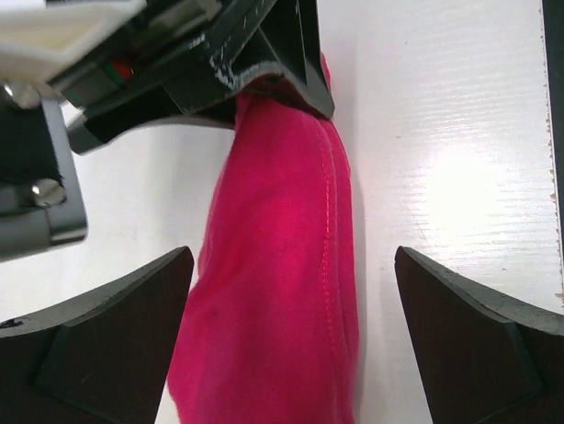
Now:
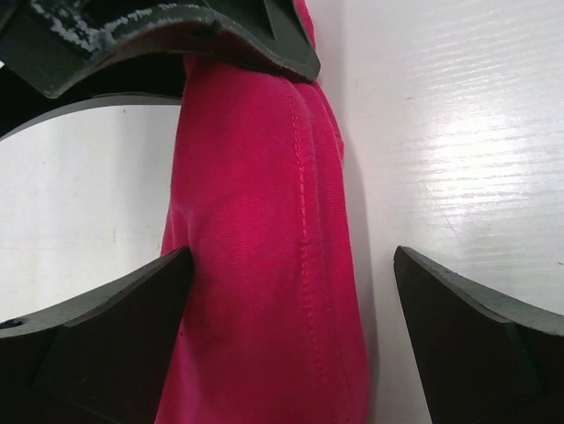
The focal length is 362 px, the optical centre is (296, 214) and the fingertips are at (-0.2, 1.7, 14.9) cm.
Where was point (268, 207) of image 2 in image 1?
[300, 208]
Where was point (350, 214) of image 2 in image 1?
[354, 223]
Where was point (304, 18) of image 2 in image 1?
[325, 72]
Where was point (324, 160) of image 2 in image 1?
[340, 178]
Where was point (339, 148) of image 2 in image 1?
[348, 171]
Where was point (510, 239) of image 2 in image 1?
[467, 249]
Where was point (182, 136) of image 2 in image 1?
[231, 151]
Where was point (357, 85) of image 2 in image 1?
[360, 125]
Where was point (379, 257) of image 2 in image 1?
[372, 259]
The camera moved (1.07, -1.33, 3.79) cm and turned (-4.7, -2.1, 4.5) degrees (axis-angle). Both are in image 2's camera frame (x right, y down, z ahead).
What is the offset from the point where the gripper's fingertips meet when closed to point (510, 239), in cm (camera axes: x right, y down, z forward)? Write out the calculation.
Match in image 1: (467, 249)
Lens distortion: small
With the camera's turn undone = (467, 249) rotated by (4.7, 2.1, -4.5) degrees = (484, 205)
Shift in y = 205 - 239 = -34 px
Pixels from centre = 205 - 214 = -9 px
Depth = (focal length · move down - pixels from centre · move ahead) / shift = (362 · (-1.33) - (-9) · 3.79) / (-34) = (-481.46 - (-34.11)) / (-34) = -447.35 / (-34) = 13.2 cm
Right of the camera = (x - centre x) · depth / focal length = (510 - 296) · 13.2 / 362 = 7.8 cm
Down from the camera = (y - centre y) · depth / focal length = (239 - 214) · 13.2 / 362 = 0.9 cm
From the fingertips = (right, down, depth) - fingertips = (7.8, 0.9, 13.2) - (-0.2, 1.7, 14.9) = (8.0, -0.8, -1.7) cm
Is that point where the fingertips would close? no
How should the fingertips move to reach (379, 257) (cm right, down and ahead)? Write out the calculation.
Match in image 1: (372, 259)
Lens distortion: small
With the camera's turn undone = (372, 259) rotated by (4.7, 2.1, -4.5) degrees = (388, 223)
Shift in y = 223 - 257 = -34 px
Pixels from centre = 223 - 214 = 9 px
Depth = (focal length · move down - pixels from centre · move ahead) / shift = (362 · (-1.33) - 9 · 3.79) / (-34) = (-481.46 - 34.11) / (-34) = -515.57 / (-34) = 15.2 cm
Right of the camera = (x - centre x) · depth / focal length = (379 - 296) · 15.2 / 362 = 3.5 cm
Down from the camera = (y - centre y) · depth / focal length = (257 - 214) · 15.2 / 362 = 1.8 cm
From the fingertips = (right, down, depth) - fingertips = (3.5, 1.8, 15.2) - (-0.2, 1.7, 14.9) = (3.7, 0.1, 0.3) cm
Is that point where the fingertips would close? maybe
